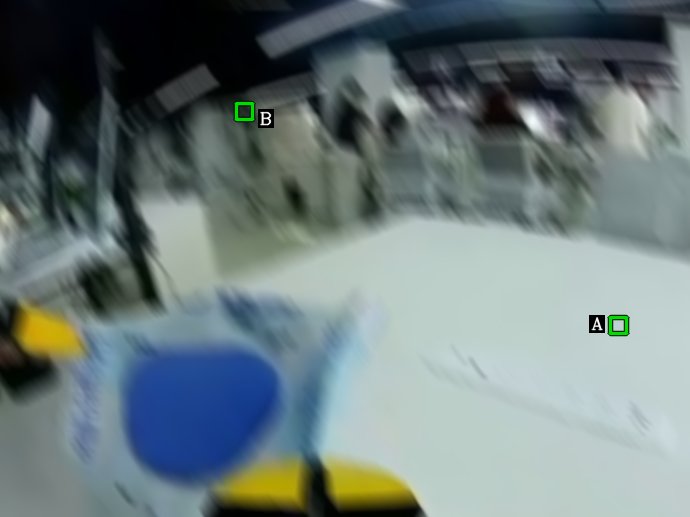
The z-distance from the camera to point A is 0.43 m.
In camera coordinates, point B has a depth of 5.06 m.
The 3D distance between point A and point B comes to 5.42 m.
